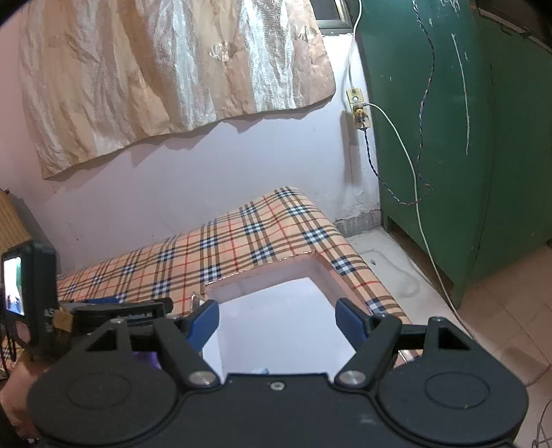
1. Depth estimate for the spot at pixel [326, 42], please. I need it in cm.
Approximately 77.5 centimeters.
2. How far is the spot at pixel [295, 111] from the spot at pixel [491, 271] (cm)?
About 92.8 centimeters, straight-line.
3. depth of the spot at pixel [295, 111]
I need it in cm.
Estimated at 90.5 centimeters.
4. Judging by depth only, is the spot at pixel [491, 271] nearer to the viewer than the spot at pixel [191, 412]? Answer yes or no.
no
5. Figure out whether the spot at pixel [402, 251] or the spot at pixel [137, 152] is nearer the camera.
It looks like the spot at pixel [137, 152] is nearer.
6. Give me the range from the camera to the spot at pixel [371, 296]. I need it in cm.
I'd say 31.1 centimeters.
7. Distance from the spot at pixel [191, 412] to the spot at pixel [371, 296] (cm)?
Around 30.4 centimeters.
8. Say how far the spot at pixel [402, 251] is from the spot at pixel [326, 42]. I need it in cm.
It's about 92.6 centimeters.
